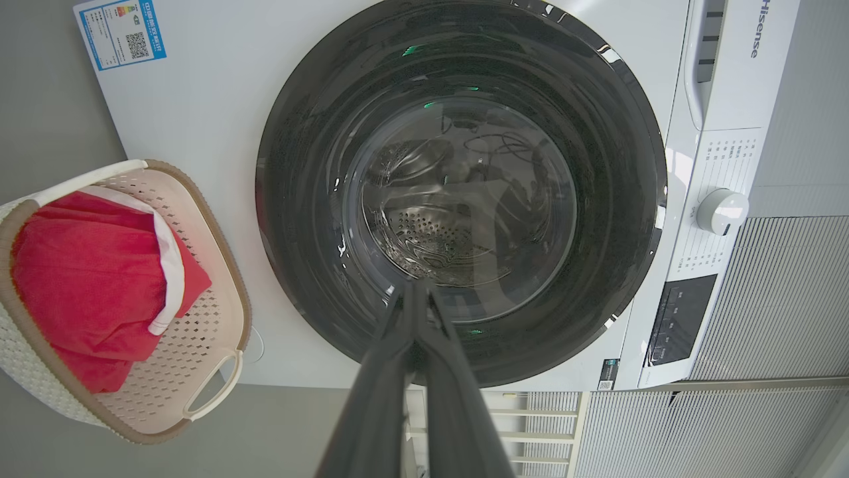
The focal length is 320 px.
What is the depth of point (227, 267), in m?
0.38
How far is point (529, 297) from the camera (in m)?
0.41
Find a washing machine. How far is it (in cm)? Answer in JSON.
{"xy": [496, 147], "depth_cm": 36.7}
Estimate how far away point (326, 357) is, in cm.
45.7
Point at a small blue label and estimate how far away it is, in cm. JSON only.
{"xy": [119, 24], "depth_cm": 30.9}
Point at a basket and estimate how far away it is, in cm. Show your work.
Pixel: (146, 412)
Endpoints: (125, 161), (125, 437)
Apparent size = 437 − 161 = 276 px
Physical size ≈ 23.5 cm
Depth = focal length × physical size / apparent size = 320 × 23.5 / 276 = 27.2 cm
